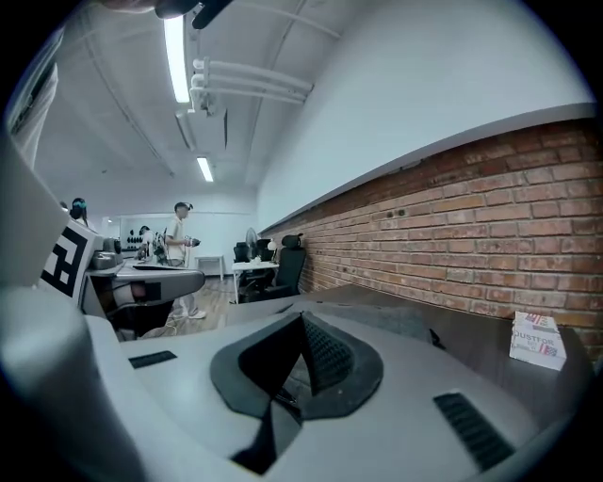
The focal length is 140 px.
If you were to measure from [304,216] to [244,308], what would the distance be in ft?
4.088

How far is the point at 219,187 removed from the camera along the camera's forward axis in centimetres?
391.8

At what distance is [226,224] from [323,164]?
12.814ft

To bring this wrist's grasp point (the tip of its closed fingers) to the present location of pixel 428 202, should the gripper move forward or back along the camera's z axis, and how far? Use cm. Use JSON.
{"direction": "forward", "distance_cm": 40.3}

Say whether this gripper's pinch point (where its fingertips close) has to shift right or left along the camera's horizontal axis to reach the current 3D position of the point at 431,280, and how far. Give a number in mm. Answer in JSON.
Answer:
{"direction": "right", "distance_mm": 586}

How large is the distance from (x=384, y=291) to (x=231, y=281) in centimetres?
382.8

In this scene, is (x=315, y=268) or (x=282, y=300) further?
(x=315, y=268)

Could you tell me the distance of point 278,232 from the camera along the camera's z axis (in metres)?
2.636

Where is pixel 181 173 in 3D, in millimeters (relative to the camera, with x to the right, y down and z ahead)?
(-3552, -1990, 3178)

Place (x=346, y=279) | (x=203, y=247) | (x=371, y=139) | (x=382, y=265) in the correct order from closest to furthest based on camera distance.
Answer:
(x=371, y=139) < (x=382, y=265) < (x=346, y=279) < (x=203, y=247)

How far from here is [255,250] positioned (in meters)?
2.239

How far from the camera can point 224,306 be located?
6.904 feet

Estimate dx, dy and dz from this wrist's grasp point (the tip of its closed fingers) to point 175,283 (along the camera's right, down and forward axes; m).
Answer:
(-0.130, -0.007, 0.013)

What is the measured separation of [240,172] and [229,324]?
4.142 metres

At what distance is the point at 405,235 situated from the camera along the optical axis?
624mm

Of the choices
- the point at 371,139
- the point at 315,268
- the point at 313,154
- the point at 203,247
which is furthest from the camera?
the point at 203,247

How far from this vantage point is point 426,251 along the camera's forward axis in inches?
20.79

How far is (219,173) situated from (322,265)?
3934 mm

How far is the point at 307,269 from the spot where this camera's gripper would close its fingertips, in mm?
1516

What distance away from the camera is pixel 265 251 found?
6.877ft

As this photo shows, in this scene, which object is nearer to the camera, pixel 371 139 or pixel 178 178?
pixel 371 139

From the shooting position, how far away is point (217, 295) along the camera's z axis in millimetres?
2551

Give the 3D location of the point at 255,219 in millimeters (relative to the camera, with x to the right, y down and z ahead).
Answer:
(-1496, -693, 4382)

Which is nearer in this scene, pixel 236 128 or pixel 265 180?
pixel 236 128

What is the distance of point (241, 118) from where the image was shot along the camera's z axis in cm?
184.4

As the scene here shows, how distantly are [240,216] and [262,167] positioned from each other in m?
1.680

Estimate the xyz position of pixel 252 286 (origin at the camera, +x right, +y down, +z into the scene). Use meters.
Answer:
(-0.645, 0.587, 1.743)
